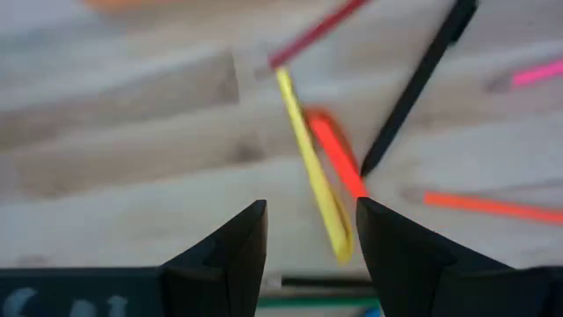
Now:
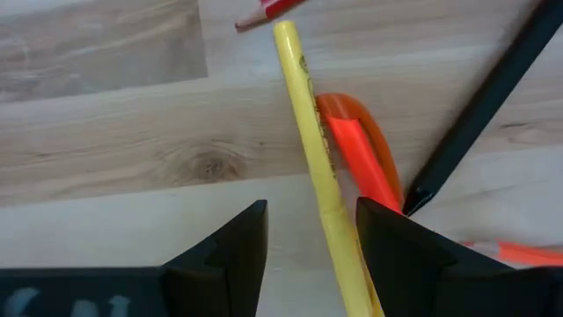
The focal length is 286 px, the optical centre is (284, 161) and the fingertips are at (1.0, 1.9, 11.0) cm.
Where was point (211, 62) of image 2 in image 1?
[241, 94]
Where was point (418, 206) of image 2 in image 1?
[368, 171]
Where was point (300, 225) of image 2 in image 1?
[298, 190]
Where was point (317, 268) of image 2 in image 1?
[310, 218]
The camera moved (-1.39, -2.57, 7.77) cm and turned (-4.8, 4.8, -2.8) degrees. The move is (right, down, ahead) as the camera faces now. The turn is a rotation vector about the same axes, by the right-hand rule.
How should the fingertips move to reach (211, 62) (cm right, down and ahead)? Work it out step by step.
In image 1: (241, 94)
Lens distortion: small
Without the rotation = (241, 94) rotated by (4.8, -4.8, 2.8) degrees = (219, 64)
Parallax in x = 219 - 211 = 8 px, too small to triangulate
Depth ≈ 11.5 cm
Right of the camera = (x - centre x) * depth / focal length = (211 - 284) * 11.5 / 286 = -2.9 cm
Down from the camera = (y - centre y) * depth / focal length = (62 - 161) * 11.5 / 286 = -4.0 cm
Offset = (right, down, depth) - fingertips = (-2.9, -4.0, 11.5) - (1.0, 1.9, 11.0) = (-3.9, -5.9, 0.5) cm
Between the fingers? no
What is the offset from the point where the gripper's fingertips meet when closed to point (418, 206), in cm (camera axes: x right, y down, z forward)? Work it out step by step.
In image 1: (368, 171)
Lens distortion: small
Without the rotation = (368, 171) rotated by (4.8, -4.8, 2.8) degrees = (343, 150)
Parallax in x = 343 - 418 = -75 px
Pixels from centre = 343 - 284 = 59 px
Depth = (focal length * move right - pixels from centre * move ahead) / parallax = (286 * (-1.39) - 59 * 7.77) / (-75) = (-397.54 - 458.43) / (-75) = -855.97 / (-75) = 11.4 cm
Right of the camera = (x - centre x) * depth / focal length = (418 - 284) * 11.4 / 286 = 5.3 cm
Down from the camera = (y - centre y) * depth / focal length = (206 - 161) * 11.4 / 286 = 1.8 cm
Offset = (right, down, depth) - fingertips = (5.3, 1.8, 11.4) - (1.0, 1.9, 11.0) = (4.3, -0.1, 0.4) cm
Between the fingers? maybe
